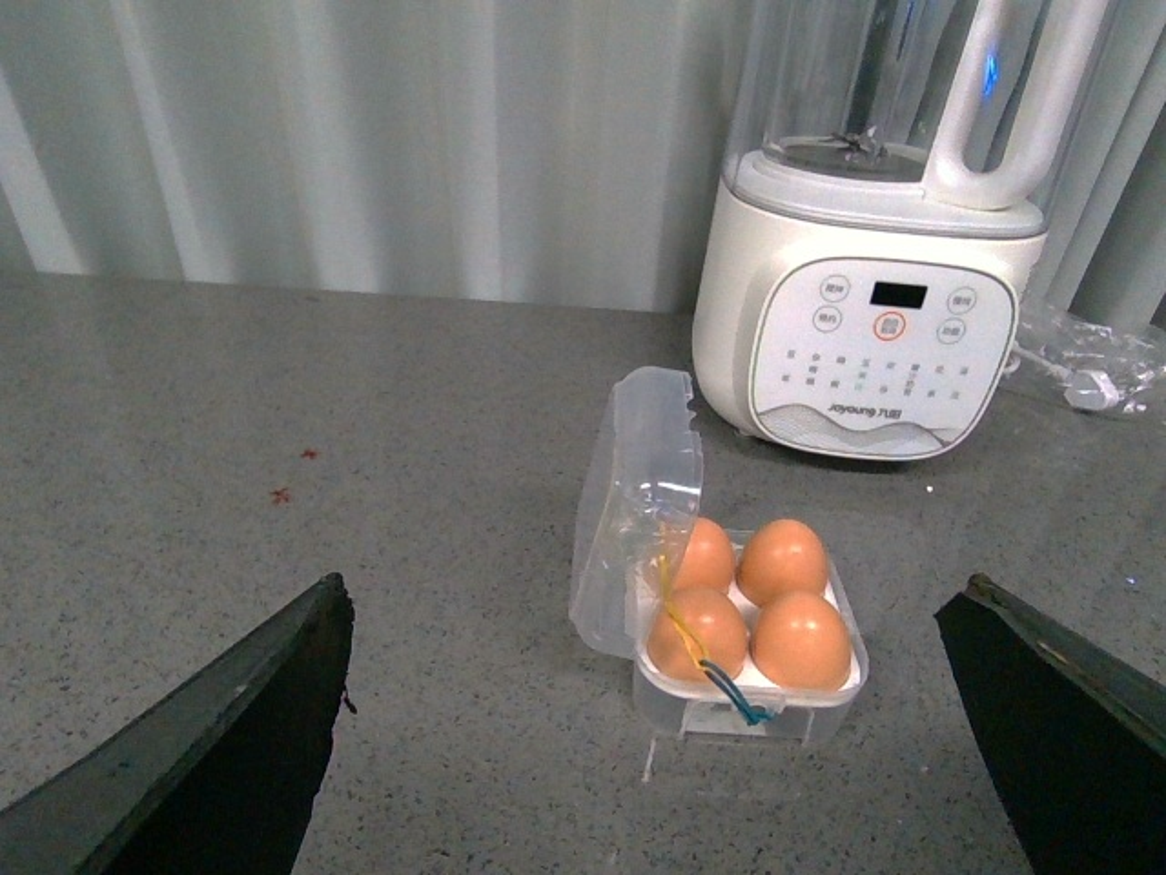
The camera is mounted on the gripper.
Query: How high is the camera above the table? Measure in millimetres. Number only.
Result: 265
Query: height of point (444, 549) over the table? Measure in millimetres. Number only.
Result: 0
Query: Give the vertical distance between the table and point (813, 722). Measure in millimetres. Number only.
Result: 17
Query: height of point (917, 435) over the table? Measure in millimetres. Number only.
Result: 43
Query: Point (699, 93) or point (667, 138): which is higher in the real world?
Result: point (699, 93)
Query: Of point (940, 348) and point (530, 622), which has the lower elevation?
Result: point (530, 622)
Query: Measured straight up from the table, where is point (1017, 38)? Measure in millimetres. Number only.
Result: 264
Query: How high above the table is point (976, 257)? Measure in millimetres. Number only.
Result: 156
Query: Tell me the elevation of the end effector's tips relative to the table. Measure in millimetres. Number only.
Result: 195
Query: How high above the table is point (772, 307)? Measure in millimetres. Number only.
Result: 117
